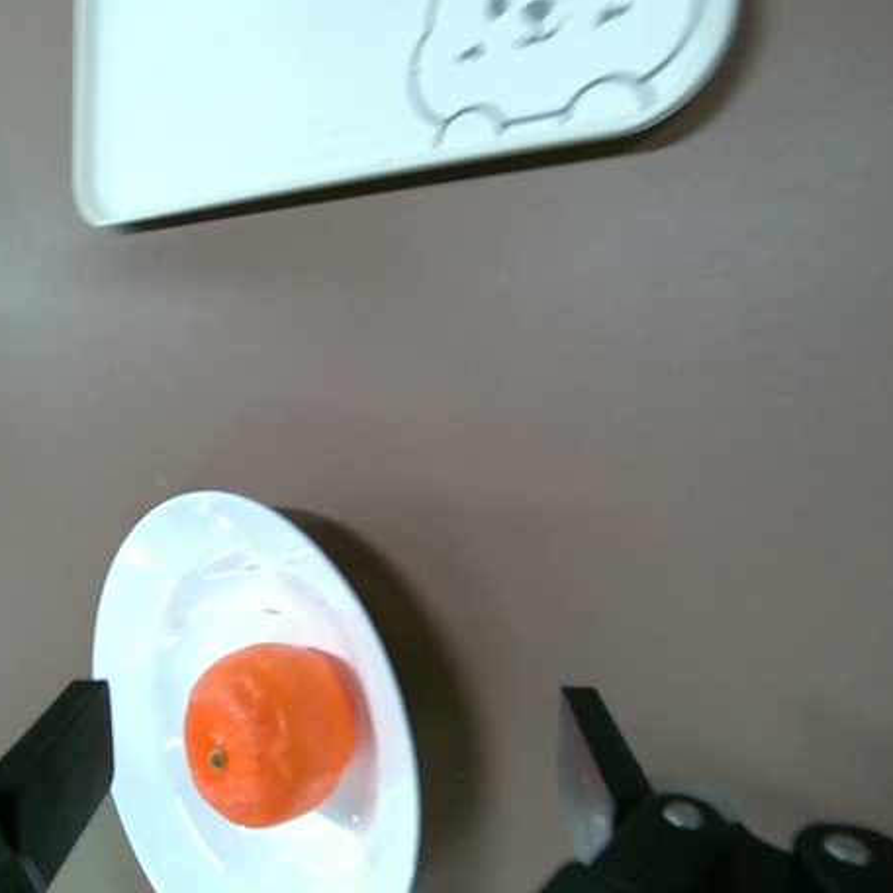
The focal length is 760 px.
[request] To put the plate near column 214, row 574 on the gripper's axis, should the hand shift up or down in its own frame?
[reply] down
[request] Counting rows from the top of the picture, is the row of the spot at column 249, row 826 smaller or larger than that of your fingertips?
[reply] larger
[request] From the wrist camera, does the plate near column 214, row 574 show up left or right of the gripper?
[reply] left
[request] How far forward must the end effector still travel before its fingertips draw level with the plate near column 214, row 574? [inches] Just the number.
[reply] 8.5
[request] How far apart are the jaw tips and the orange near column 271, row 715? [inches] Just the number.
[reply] 6.0
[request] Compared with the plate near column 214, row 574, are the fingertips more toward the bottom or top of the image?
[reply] bottom
